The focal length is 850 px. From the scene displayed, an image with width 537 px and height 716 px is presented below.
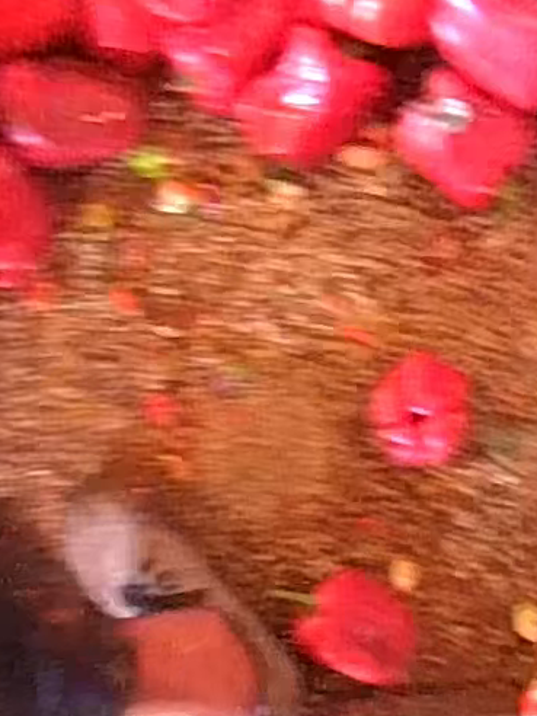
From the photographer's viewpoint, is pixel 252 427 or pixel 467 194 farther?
pixel 252 427

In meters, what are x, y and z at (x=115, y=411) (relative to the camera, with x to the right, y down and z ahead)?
(-0.134, 0.049, 0.764)

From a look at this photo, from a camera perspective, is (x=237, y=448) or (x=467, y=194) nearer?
(x=467, y=194)

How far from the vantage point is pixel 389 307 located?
2.398ft

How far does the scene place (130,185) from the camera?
77.3cm

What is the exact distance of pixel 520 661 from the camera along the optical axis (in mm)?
681

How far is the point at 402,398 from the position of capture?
65.9 cm

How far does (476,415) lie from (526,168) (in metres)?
0.21

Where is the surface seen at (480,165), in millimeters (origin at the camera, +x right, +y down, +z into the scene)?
(165, -148, 650)

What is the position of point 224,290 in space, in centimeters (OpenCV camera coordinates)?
(-3.7, -5.8, 75.4)

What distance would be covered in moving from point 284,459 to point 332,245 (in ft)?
0.63

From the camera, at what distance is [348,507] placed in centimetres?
72.1

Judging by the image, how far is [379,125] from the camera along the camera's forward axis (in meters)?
0.72

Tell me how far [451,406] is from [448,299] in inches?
4.28

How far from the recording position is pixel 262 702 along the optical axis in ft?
2.03

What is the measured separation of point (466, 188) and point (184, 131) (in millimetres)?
266

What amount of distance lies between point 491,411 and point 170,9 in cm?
41.3

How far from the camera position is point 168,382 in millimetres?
752

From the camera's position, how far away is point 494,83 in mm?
632

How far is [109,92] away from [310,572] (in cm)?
44.4

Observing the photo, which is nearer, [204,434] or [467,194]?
[467,194]
